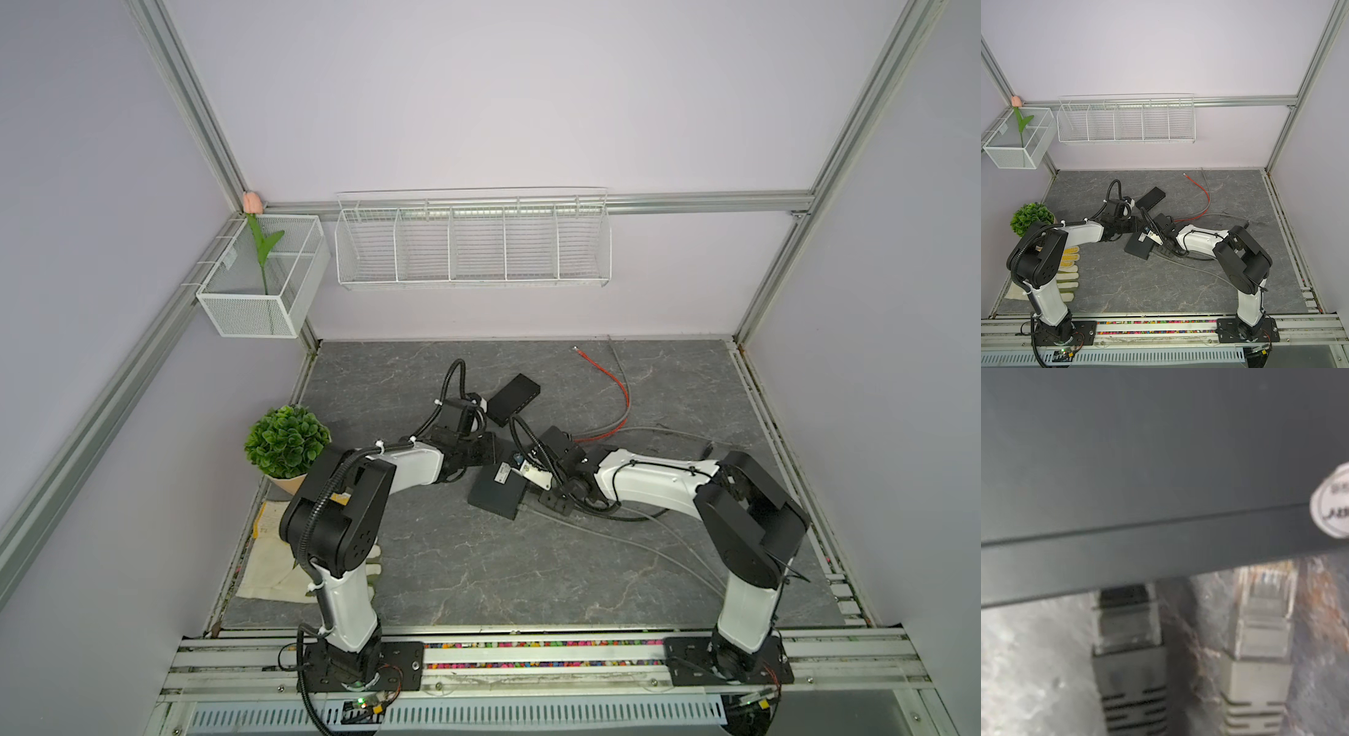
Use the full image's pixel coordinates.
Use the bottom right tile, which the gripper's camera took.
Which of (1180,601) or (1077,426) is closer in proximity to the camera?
(1077,426)

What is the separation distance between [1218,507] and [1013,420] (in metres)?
0.03

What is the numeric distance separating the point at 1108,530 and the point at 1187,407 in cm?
2.3

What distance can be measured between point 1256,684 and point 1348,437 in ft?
0.16

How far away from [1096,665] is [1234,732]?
3.1cm

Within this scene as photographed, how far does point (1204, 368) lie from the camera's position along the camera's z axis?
0.223 ft

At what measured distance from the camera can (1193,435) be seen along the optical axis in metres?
0.07

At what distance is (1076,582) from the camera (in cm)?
7.0

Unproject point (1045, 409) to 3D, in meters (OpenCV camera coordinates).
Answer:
(-0.017, -0.020, 0.067)

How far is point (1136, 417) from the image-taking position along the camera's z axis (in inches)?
2.68

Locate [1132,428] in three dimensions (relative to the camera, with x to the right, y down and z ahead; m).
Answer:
(-0.005, -0.018, 0.068)

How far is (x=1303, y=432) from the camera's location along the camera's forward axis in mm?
70

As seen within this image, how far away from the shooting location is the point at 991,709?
0.301 feet

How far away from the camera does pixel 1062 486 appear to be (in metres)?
0.07

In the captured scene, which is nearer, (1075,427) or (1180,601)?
(1075,427)

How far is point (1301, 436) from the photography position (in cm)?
7.0

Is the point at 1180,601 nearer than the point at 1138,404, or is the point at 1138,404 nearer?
the point at 1138,404
